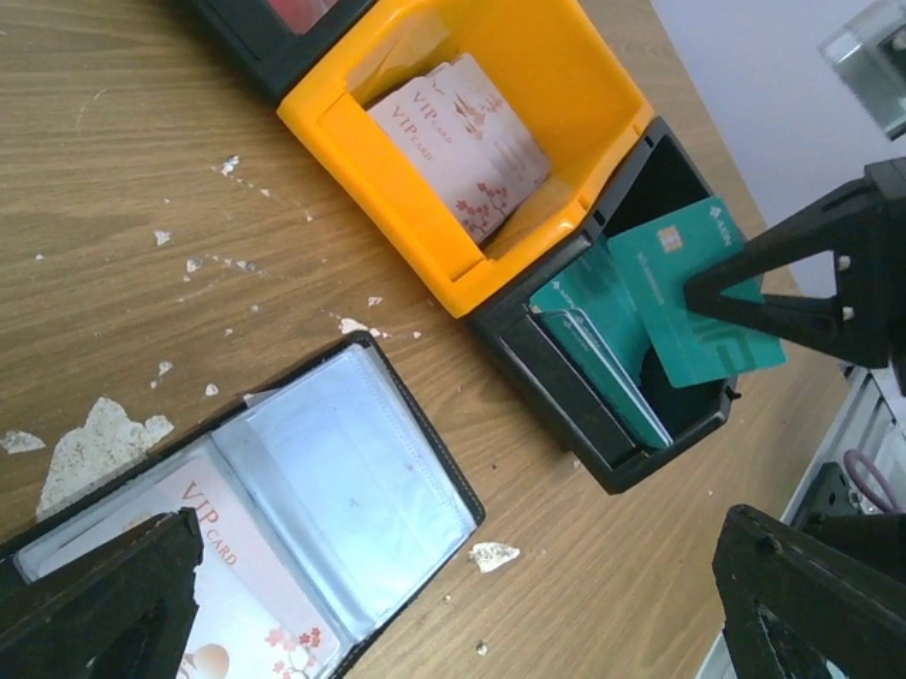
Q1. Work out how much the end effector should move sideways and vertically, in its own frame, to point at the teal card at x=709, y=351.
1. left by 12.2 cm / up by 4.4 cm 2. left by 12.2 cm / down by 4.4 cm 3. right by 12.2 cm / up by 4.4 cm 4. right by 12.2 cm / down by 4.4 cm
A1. 4

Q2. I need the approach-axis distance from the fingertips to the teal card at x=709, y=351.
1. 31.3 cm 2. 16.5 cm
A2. 2

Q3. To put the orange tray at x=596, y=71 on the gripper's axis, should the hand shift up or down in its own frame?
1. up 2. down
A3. 1

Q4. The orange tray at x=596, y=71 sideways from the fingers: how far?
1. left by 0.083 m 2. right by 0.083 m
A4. 2

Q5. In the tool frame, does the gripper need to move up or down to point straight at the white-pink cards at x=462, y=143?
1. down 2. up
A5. 2

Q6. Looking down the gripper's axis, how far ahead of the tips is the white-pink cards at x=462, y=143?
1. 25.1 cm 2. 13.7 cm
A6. 1

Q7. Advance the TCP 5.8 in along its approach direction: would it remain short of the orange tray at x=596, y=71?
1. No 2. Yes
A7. 2

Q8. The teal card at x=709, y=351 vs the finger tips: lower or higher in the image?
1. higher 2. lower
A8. 1

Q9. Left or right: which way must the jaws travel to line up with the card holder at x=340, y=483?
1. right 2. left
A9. 2

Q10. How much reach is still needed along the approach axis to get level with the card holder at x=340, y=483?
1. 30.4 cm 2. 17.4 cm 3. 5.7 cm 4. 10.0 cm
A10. 4

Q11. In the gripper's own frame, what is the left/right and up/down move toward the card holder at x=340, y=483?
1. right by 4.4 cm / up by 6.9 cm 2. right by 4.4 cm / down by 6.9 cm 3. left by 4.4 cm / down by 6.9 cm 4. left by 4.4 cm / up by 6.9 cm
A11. 3

